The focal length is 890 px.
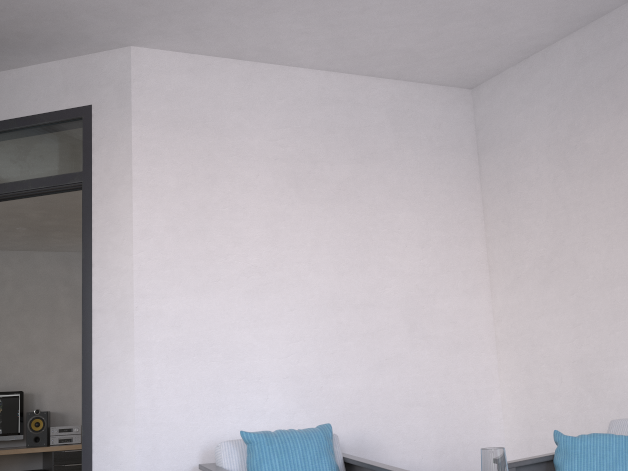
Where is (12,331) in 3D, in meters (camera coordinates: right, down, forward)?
(-3.02, 0.96, 8.95)

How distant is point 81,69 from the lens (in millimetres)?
4955

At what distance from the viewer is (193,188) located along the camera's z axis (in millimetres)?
4878

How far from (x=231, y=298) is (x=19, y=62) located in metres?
1.81

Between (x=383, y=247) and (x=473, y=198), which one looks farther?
(x=473, y=198)

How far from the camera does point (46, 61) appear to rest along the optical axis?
503 centimetres

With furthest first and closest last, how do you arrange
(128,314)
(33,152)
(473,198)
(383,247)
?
(473,198) > (383,247) > (33,152) > (128,314)

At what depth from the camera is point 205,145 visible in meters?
4.96

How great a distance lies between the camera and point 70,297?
926cm

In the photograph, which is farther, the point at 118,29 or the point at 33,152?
the point at 33,152

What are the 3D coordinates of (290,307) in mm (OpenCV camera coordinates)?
(-132, 404, 4998)

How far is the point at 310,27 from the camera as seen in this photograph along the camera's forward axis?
4752 millimetres

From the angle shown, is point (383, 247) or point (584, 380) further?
point (383, 247)

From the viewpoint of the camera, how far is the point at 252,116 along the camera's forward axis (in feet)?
16.8

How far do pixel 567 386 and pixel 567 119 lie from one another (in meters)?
1.51

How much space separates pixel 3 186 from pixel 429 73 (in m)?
2.64

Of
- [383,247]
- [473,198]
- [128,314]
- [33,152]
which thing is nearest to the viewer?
[128,314]

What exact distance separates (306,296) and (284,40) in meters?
1.44

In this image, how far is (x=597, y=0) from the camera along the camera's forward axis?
4.60 meters

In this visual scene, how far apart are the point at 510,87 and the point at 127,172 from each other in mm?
2424

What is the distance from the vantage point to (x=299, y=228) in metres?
5.12

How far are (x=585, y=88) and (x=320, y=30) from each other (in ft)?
4.96

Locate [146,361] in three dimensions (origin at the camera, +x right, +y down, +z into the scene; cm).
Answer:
(-86, 65, 459)
